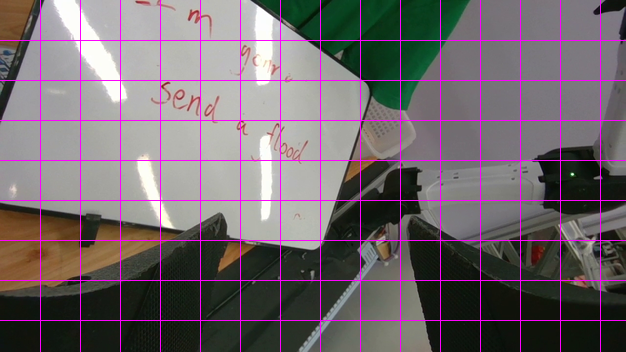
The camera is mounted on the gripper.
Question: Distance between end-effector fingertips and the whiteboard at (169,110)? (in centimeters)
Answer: 27.5

